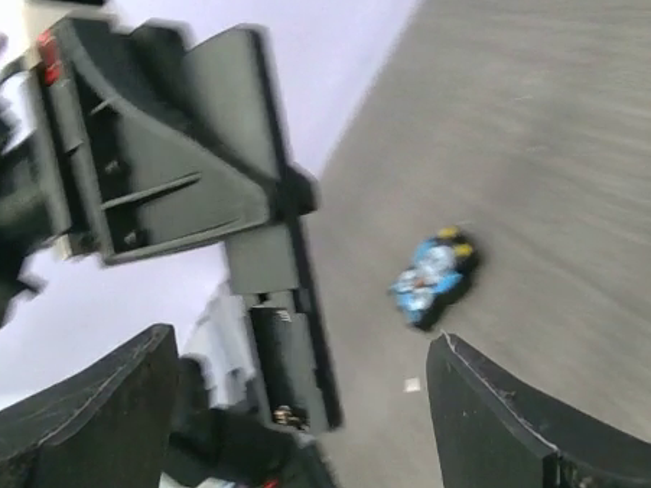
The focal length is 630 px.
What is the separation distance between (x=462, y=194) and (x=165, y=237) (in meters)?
0.287

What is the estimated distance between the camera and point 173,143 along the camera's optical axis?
23.5 centimetres

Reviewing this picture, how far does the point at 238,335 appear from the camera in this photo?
707 mm

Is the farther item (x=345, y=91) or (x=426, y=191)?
(x=345, y=91)

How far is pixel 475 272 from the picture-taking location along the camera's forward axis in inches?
17.08

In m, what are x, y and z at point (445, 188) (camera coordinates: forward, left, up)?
(0.498, -0.094, 0.043)

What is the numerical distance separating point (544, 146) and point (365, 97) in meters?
0.287

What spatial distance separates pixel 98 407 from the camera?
0.309 feet

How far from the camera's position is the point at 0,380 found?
2.527ft

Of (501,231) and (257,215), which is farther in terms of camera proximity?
(501,231)

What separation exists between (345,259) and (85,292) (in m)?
0.370

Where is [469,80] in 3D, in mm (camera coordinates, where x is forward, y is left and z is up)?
(528, -120, 136)

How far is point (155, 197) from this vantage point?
0.244 meters

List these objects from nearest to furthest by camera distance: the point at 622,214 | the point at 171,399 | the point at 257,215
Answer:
the point at 171,399 → the point at 257,215 → the point at 622,214

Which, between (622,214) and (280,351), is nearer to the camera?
(280,351)

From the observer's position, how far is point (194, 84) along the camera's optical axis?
240 millimetres

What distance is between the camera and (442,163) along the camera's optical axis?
51.6 centimetres

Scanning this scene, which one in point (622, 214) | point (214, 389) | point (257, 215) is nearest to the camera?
point (257, 215)

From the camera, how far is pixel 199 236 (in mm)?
229

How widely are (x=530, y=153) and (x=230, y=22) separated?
1.319ft

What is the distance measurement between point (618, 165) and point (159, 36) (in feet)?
0.870

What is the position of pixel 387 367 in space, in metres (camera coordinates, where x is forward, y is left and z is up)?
(0.471, -0.047, -0.094)

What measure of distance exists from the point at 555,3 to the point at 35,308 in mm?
648
